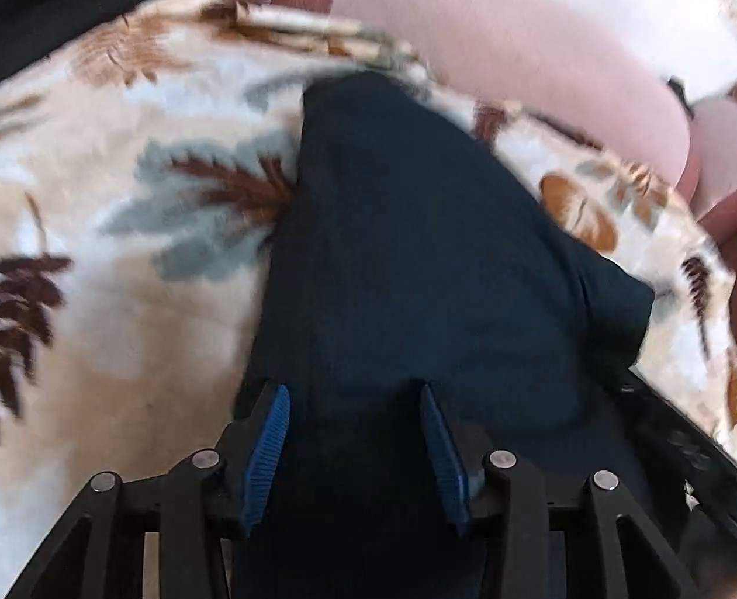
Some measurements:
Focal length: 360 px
Could you figure out which of the point at column 135, row 485 and the point at column 294, row 362 is farther away? Format: JSON
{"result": "point at column 294, row 362"}
Quick one: depth of the point at column 178, row 556, in meters? No need to be exact. Format: JSON
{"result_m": 0.04}
closest to cam between the point at column 139, row 208 and the point at column 485, row 116? Format: JSON
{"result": "point at column 139, row 208"}
I'd like to know the distance between the point at column 178, row 556 and the point at column 294, row 362. Use meters. No need to be exact. Format: JSON
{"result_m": 0.08}
Which is the more faraway one, the point at column 268, row 573 or the point at column 463, row 52? Format: JSON
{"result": "point at column 463, row 52"}
